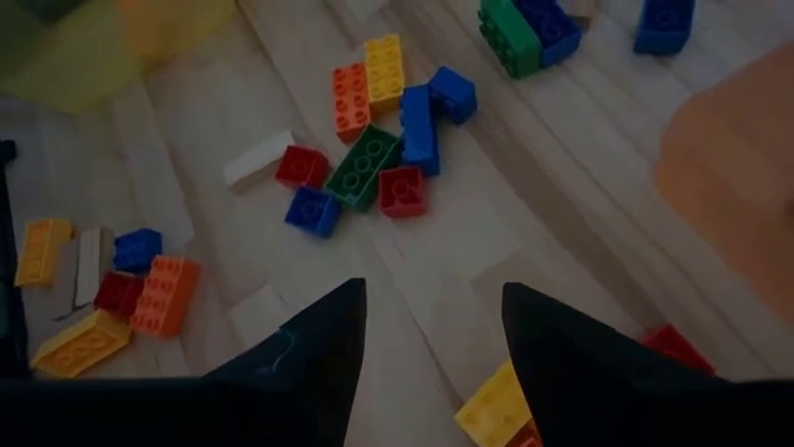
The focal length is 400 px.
Which way — right or left — should the gripper move to line up with the yellow brick located at (70, 353)?
Answer: left
The small blue brick located at (419, 138) is fixed in place; which horizontal direction should the yellow brick located at (70, 353) be shifted to reach it?
Answer: right
Which direction on screen, down or up, brings the small blue brick located at (419, 138) to the yellow brick located at (70, 353)?
Answer: down
